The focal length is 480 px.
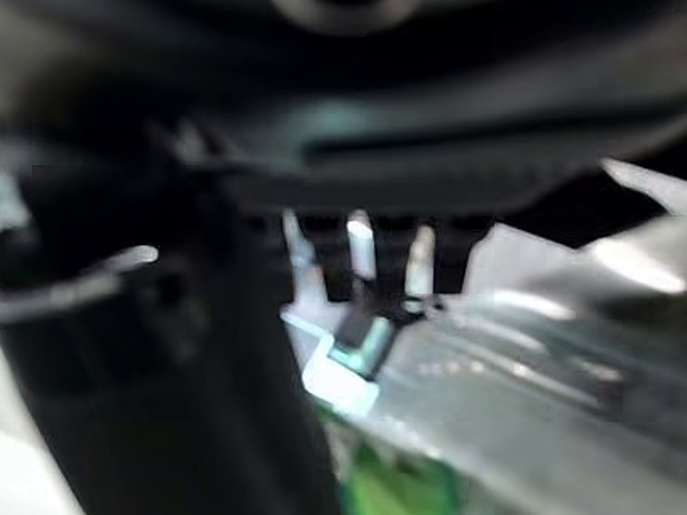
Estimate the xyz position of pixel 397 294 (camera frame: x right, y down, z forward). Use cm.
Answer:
(1.5, 1.0, 12.8)

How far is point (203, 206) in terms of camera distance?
0.212 ft

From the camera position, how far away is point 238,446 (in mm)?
66

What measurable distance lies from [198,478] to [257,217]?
0.039 metres

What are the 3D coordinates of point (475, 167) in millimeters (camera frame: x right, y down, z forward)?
(17, -12, 63)

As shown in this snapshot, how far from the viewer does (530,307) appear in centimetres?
19.7

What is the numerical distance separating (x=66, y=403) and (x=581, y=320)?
16.1cm

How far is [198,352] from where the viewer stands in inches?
2.42

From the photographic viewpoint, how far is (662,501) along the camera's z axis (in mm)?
112

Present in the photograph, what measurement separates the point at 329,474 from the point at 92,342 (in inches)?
1.66

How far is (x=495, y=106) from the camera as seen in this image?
0.174 feet

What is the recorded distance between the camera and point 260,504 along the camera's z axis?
6.9cm

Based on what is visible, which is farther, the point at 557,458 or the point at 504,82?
the point at 557,458

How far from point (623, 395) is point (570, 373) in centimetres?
2.2

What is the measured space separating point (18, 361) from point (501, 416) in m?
0.158

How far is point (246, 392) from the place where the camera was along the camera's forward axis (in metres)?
0.066

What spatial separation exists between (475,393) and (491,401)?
0.039 feet

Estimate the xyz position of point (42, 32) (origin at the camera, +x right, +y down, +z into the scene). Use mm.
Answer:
(-28, -21, 51)

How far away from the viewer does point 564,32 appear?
0.047 metres

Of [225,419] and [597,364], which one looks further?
[597,364]

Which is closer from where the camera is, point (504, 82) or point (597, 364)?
point (504, 82)
